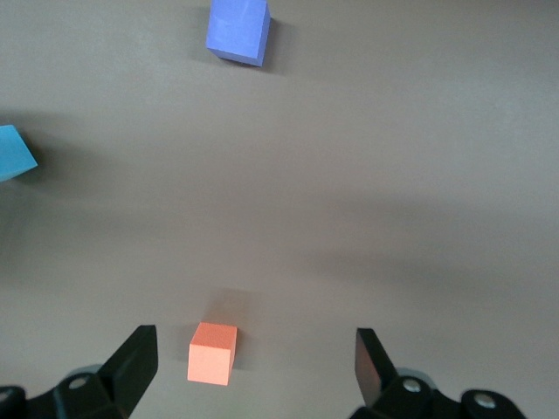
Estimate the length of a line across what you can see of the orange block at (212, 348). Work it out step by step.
True size ≈ 8.5 cm
Endpoints: (208, 383), (215, 324)
Apparent size = sqrt((215 - 208)^2 + (383 - 324)^2) = 59 px
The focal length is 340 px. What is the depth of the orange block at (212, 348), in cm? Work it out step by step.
Distance = focal length * true size / apparent size = 340 * 8.5 / 59 = 49.0 cm
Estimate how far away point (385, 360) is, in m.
0.12
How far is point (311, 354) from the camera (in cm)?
54.8
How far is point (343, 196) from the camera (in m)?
0.48
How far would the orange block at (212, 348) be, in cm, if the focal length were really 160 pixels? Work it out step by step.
Distance = focal length * true size / apparent size = 160 * 8.5 / 59 = 23.1 cm
